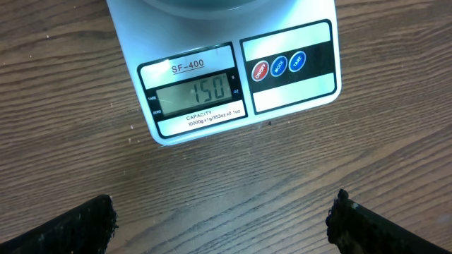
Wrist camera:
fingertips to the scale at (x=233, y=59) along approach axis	3.8 inches
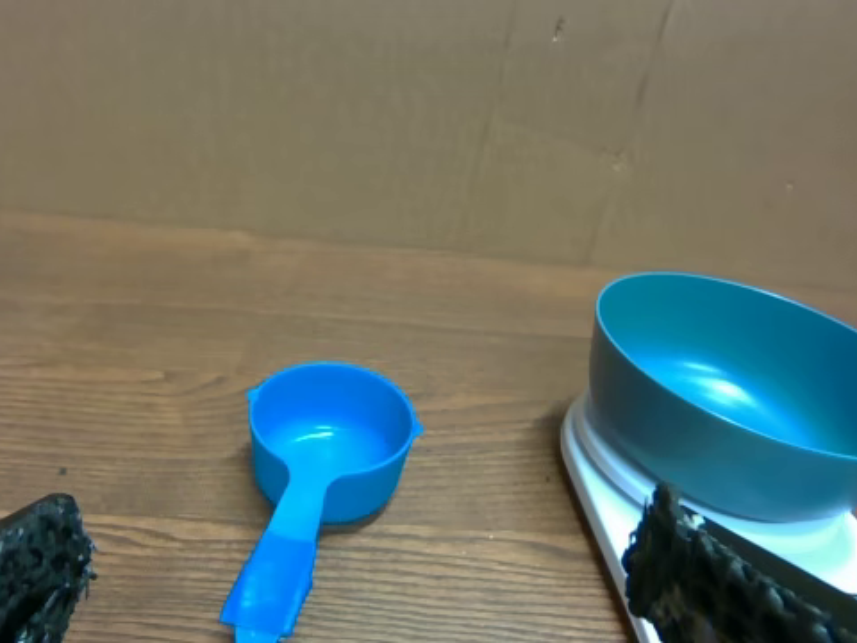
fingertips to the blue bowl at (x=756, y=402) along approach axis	9.2 inches
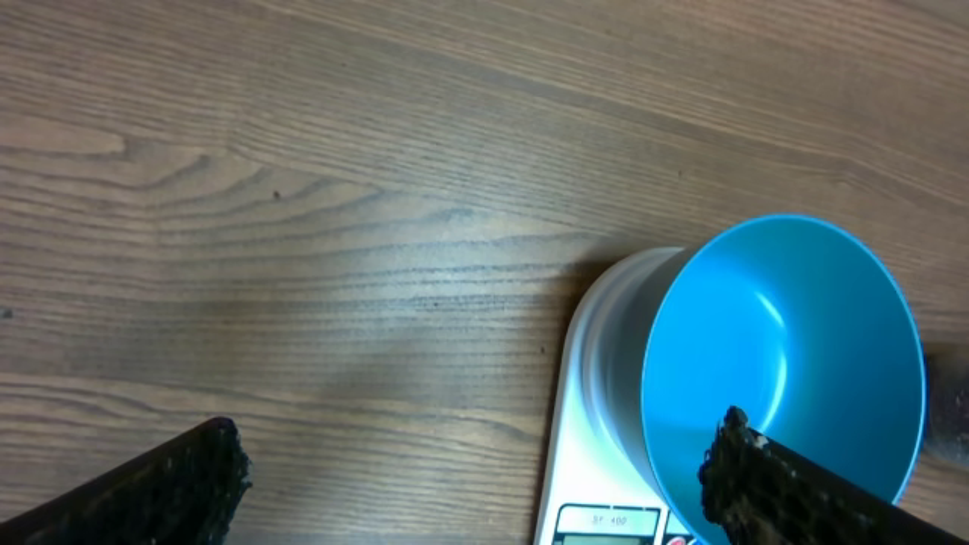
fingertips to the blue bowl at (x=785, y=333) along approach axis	7.1 inches
